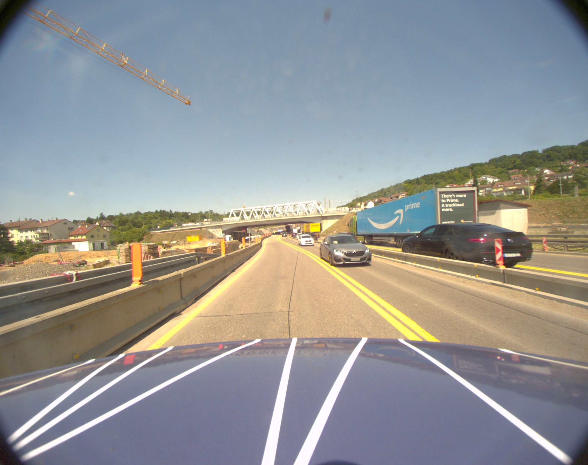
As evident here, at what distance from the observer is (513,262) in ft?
18.9

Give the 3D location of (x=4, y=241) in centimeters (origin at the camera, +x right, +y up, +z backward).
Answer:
(-9428, -207, -6698)

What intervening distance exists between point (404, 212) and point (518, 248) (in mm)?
10755

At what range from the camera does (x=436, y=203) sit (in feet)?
41.7

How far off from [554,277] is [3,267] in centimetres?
5287

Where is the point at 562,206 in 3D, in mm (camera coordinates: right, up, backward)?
(68531, 7303, -52970)

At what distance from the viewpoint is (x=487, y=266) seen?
5516 mm

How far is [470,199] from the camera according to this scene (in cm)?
1207

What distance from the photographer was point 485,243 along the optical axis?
5253 millimetres

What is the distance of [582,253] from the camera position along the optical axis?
997 cm

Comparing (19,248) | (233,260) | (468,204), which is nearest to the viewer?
(233,260)

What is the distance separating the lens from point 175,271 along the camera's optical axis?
225 inches

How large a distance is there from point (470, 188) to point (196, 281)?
48.9 feet

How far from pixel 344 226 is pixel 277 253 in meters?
55.8

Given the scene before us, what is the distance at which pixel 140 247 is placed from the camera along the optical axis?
15586 millimetres

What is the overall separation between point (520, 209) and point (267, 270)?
34772 millimetres

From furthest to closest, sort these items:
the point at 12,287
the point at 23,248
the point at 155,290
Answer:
the point at 23,248
the point at 12,287
the point at 155,290

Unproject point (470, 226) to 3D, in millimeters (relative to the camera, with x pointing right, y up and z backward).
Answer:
(10404, 513, -12257)

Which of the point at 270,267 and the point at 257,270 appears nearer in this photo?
the point at 257,270

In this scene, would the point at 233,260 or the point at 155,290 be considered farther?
the point at 233,260

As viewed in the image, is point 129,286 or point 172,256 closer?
point 129,286

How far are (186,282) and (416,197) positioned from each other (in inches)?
597

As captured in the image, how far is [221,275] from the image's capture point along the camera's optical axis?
786 cm
